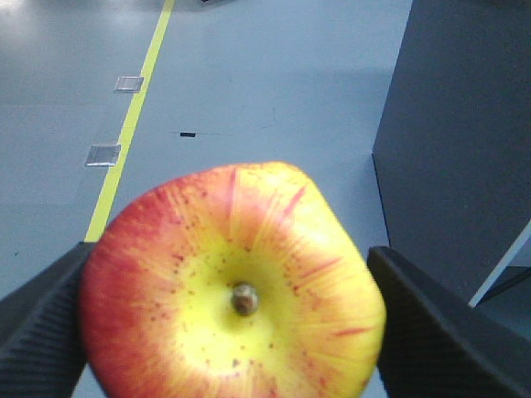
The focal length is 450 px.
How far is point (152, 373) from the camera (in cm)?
9.4
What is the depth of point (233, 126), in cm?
181.7
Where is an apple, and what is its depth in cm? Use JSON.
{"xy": [229, 287], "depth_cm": 10.5}
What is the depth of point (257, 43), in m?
2.20
